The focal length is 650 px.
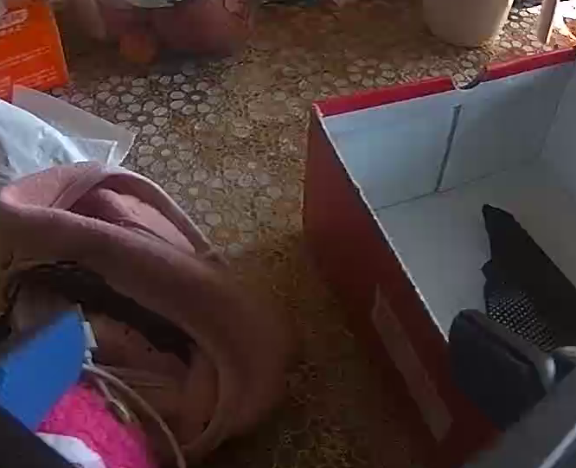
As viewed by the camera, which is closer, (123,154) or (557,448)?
(557,448)

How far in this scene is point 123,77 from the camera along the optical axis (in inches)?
20.57

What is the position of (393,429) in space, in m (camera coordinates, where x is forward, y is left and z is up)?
(0.336, -0.057, -0.107)

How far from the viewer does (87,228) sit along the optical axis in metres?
0.328

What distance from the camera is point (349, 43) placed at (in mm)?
561

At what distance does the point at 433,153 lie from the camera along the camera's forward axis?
0.404 meters

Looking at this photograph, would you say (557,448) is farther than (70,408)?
No

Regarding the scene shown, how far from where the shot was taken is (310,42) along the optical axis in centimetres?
55.9

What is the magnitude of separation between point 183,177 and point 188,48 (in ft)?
0.459

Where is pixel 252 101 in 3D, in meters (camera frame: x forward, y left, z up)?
(0.505, 0.029, 0.105)

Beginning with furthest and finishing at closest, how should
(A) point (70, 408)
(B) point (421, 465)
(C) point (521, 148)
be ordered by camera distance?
(C) point (521, 148)
(B) point (421, 465)
(A) point (70, 408)

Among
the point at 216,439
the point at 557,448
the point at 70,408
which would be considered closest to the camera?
the point at 557,448

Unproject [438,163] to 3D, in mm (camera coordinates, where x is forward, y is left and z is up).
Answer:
(413, -99, 45)

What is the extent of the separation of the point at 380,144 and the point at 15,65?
29.8 cm

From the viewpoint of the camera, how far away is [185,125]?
48.5cm

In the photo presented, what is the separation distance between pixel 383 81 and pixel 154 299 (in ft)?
0.986

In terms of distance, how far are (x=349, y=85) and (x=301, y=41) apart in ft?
0.248

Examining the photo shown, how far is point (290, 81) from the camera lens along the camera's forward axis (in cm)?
52.2

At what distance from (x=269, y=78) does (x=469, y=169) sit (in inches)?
7.45

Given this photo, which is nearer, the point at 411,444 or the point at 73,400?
the point at 73,400

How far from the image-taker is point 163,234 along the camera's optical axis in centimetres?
38.2

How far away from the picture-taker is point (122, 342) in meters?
0.317

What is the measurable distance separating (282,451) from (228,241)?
5.73 inches
